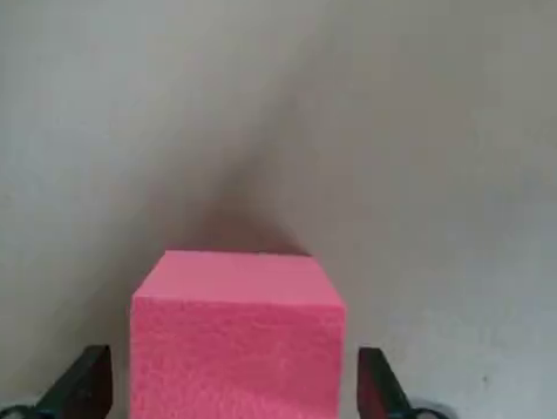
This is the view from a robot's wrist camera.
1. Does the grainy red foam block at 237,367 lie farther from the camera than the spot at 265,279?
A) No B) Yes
A
